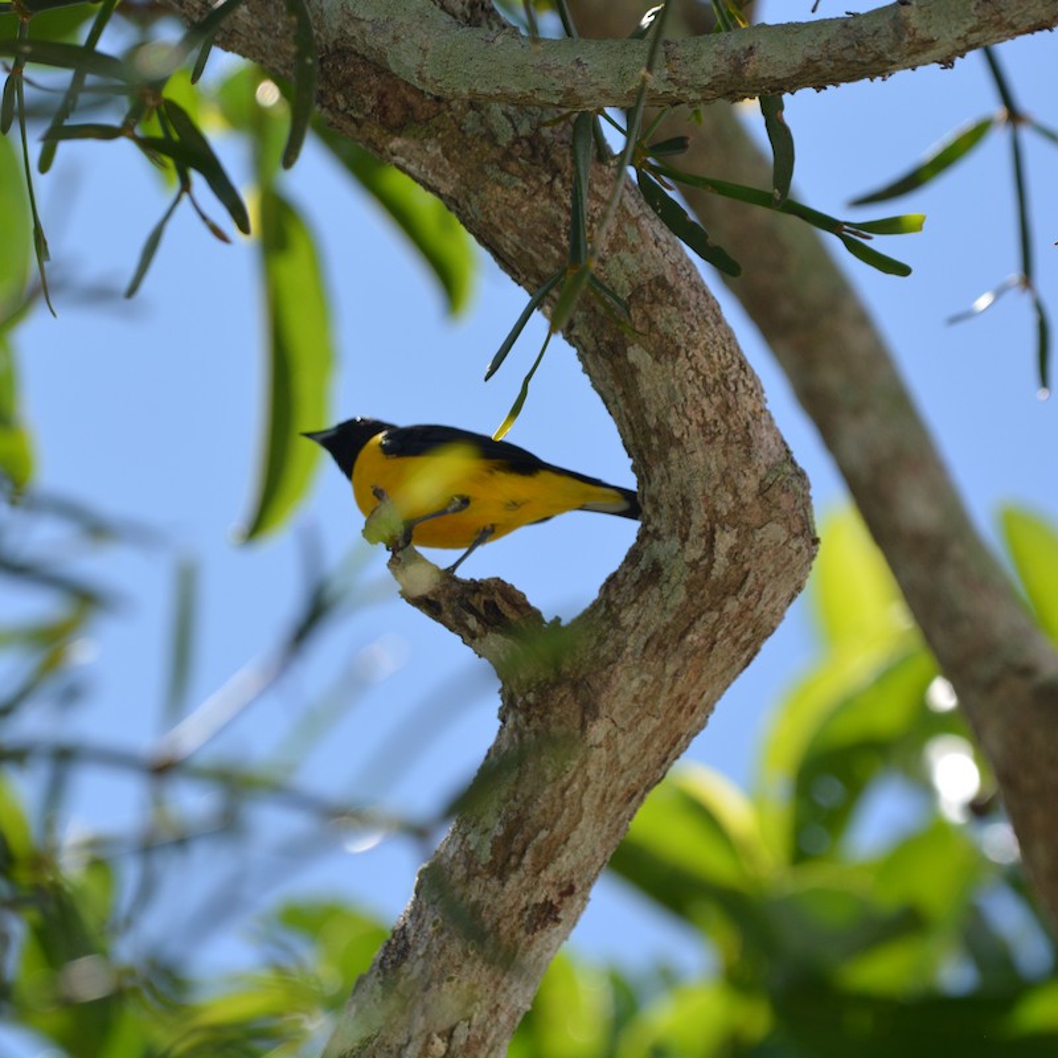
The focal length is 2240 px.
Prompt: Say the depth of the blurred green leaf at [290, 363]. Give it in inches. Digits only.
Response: 28.7

